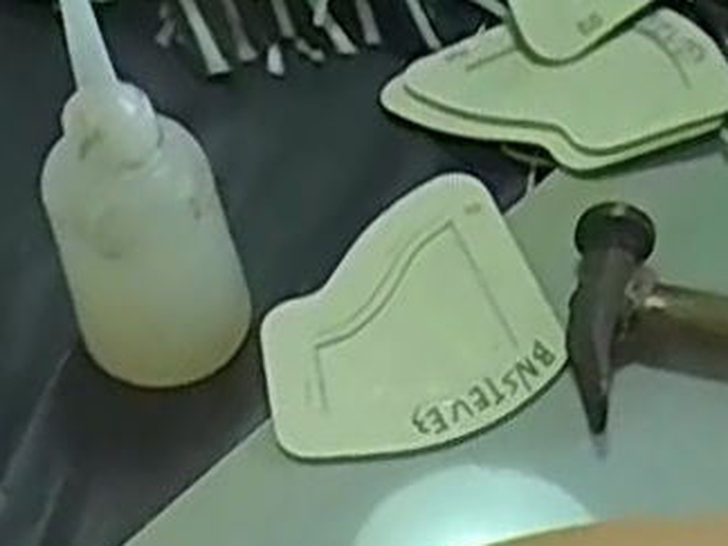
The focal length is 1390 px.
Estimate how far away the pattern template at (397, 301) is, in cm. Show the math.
Edges: (271, 424), (538, 279)
Actual size ~ 11.6 cm
Size in pixels = sqrt((538 - 271)**2 + (424 - 279)**2) = 304 px
Distance = focal length * actual size / size in pixels = 1390 * 11.6 / 304 = 53.0 cm
